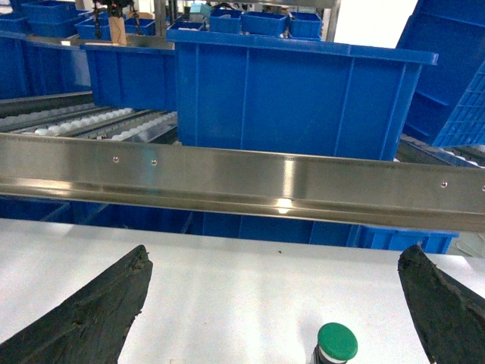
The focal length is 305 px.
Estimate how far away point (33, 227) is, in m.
0.535
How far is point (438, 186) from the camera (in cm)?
43.3
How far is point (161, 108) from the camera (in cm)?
91.7
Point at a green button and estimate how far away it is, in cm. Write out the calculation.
Position in the image: (336, 343)
Edges: (316, 343), (357, 343)
Size in pixels = 357 − 316 = 41 px
Actual size ≈ 3.9 cm
Distance from the camera = focal length × actual size / size in pixels = 305 × 3.9 / 41 = 29.0 cm
